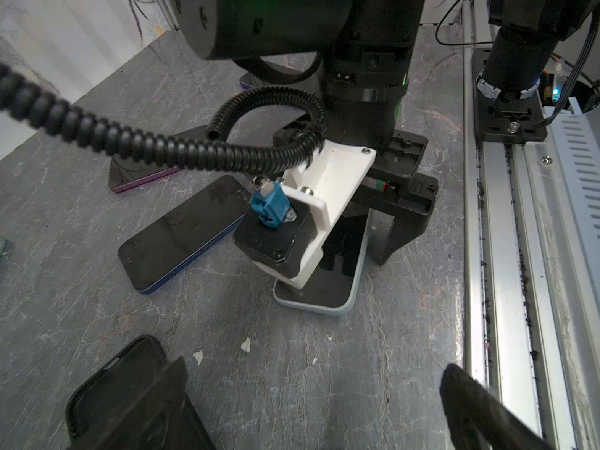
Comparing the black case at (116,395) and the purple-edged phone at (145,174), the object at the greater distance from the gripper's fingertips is the purple-edged phone.
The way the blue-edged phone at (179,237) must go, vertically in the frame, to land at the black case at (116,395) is down.
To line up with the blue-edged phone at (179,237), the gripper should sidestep left.
